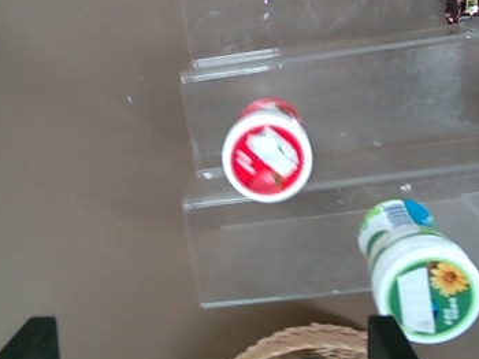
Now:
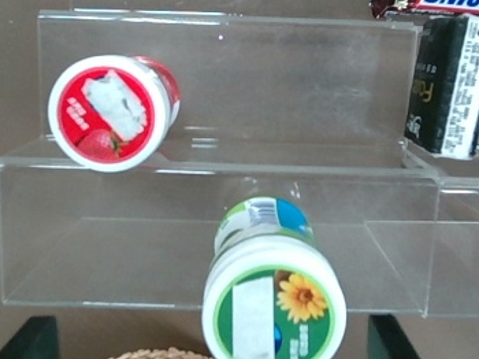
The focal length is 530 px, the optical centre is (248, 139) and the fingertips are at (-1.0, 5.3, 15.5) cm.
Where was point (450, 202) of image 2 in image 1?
out of view
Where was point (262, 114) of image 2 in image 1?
[370, 127]
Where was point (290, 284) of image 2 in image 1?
[439, 270]
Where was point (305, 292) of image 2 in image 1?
[451, 274]
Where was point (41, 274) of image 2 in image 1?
[225, 281]
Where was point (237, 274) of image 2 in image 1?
[399, 268]
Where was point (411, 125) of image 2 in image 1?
out of view
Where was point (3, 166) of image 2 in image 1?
[189, 207]
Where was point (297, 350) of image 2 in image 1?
[450, 315]
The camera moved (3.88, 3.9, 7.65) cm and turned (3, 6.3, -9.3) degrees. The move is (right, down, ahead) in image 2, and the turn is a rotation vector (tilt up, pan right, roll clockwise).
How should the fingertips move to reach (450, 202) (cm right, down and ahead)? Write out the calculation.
Match in image 1: out of view, so can't triangulate
Depth ≈ 28.1 cm
Right of the camera = (x - centre x) * depth / focal length = (450 - 248) * 28.1 / 530 = 10.7 cm
Down from the camera = (y - centre y) * depth / focal length = (202 - 139) * 28.1 / 530 = 3.3 cm
Offset = (right, down, depth) - fingertips = (10.7, 3.3, 28.1) - (-1.0, 5.3, 15.5) = (11.7, -2.0, 12.6) cm
Would closing now pinch that exact spot? no
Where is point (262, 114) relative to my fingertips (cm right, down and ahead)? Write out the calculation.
Match in image 1: (370, 127)
Lens distortion: small
Without the rotation = (370, 127) rotated by (-3, -6.3, 9.3) degrees = (308, 169)
Disparity in y = 169 - 114 = 55 px
Pixels from centre = 169 - 139 = 30 px
Depth = (focal length * move down - pixels from centre * move ahead) / disparity = (530 * 3.9 - 30 * 7.65) / 55 = (2067 - 229.5) / 55 = 1837.5 / 55 = 33.4 cm
Right of the camera = (x - centre x) * depth / focal length = (262 - 248) * 33.4 / 530 = 0.9 cm
Down from the camera = (y - centre y) * depth / focal length = (114 - 139) * 33.4 / 530 = -1.6 cm
Offset = (right, down, depth) - fingertips = (0.9, -1.6, 33.4) - (-1.0, 5.3, 15.5) = (1.9, -6.9, 17.9) cm
Would closing now pinch that exact spot? no
